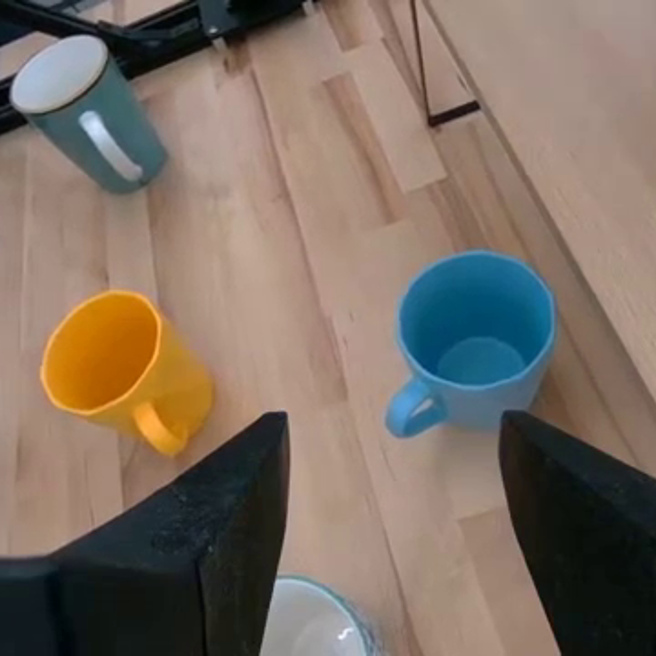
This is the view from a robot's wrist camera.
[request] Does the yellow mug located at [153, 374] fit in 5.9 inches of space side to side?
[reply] Yes.
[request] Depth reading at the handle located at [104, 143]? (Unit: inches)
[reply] 20.3
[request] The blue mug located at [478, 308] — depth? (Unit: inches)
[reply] 15.2
